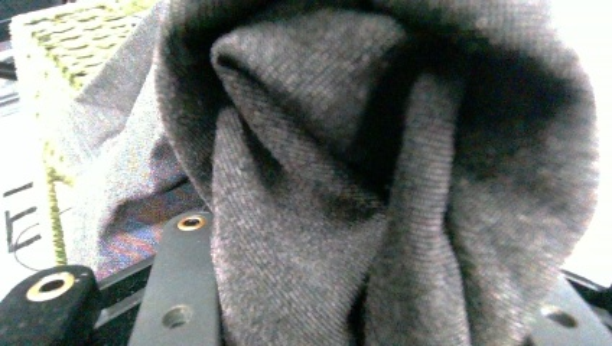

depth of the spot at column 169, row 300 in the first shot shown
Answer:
2.5 inches
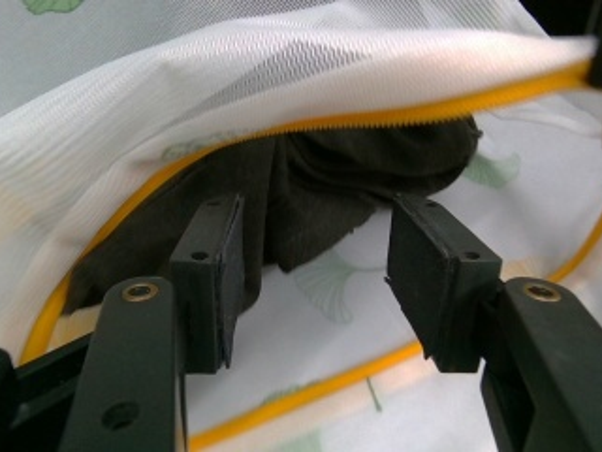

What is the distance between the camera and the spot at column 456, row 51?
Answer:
3.2 inches
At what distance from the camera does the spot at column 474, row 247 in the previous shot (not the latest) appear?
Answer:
2.3 inches
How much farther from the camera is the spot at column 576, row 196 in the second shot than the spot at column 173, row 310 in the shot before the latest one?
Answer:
8.7 inches
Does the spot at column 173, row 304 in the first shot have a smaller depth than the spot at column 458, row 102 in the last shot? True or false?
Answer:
True
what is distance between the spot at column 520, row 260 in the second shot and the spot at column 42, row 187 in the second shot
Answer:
9.7 inches
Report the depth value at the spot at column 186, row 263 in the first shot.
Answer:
2.9 inches
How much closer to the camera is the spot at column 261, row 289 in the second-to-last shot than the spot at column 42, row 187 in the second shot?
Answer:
1.4 inches
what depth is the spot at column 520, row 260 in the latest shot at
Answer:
9.7 inches
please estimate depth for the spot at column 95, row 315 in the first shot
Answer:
2.7 inches
